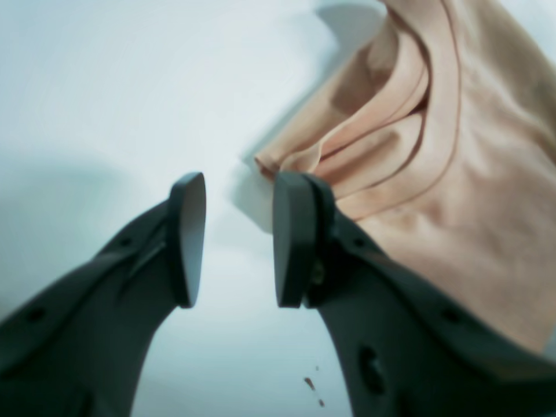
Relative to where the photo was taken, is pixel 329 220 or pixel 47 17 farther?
pixel 47 17

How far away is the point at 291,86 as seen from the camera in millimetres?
227

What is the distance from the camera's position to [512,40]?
25.1 centimetres

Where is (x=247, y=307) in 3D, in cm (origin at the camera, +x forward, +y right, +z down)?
(21.7, -2.2, 6.9)

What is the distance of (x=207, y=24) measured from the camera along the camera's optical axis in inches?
8.67

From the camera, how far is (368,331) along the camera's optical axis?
76 millimetres

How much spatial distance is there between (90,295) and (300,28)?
0.756 ft

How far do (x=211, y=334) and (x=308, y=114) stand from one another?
0.167 metres

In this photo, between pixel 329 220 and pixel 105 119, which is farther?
pixel 105 119

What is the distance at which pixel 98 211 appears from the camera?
0.666 feet

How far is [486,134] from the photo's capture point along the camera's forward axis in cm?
25.4

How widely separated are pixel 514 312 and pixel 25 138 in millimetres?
362

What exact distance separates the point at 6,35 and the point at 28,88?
42mm

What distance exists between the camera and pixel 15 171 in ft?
0.643

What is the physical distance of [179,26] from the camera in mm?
217

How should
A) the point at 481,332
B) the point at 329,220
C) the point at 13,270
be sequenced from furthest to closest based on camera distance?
the point at 13,270
the point at 329,220
the point at 481,332

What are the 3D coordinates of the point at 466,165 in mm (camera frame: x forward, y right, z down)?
(249, 139, -32)

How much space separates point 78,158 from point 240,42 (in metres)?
0.139

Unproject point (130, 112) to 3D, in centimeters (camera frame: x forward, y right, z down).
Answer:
(20.9, -10.3, -6.6)

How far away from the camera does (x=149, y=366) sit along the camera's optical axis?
203 millimetres

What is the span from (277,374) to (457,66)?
253 mm

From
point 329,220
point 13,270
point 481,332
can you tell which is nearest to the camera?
point 481,332

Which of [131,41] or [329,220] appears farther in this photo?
[131,41]
